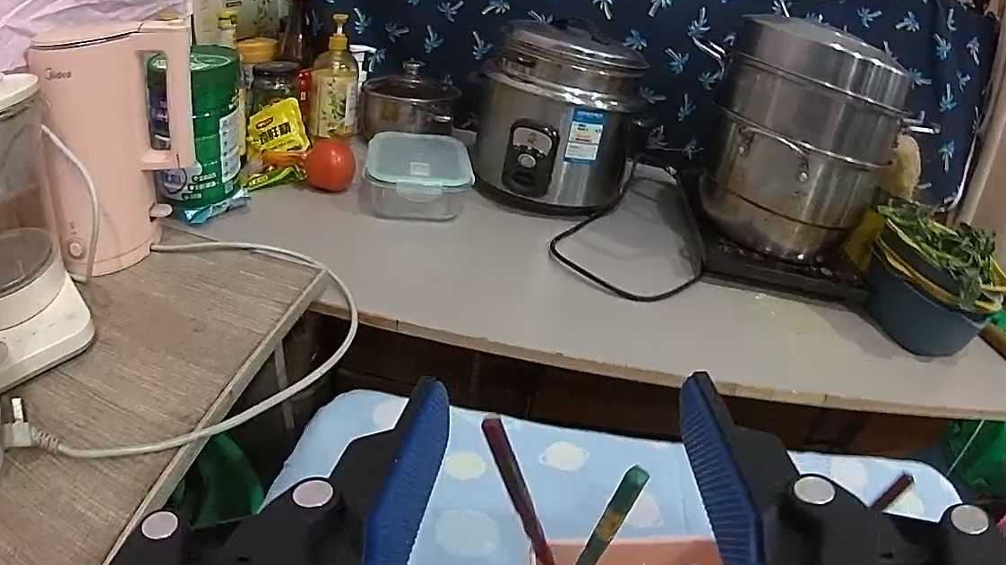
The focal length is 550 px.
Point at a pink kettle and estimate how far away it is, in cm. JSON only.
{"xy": [99, 126], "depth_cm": 37.5}
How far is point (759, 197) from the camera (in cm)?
71.7
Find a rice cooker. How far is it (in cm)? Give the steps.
Position in the image: (562, 102)
Edges: (482, 108), (637, 125)
Apparent size = √((637 - 482)² + (125 - 108)²) = 156 px
True size ≈ 23.1 cm
Depth = focal length × true size / apparent size = 550 × 23.1 / 156 = 81.4 cm
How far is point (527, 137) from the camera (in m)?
0.76
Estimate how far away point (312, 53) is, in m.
0.87
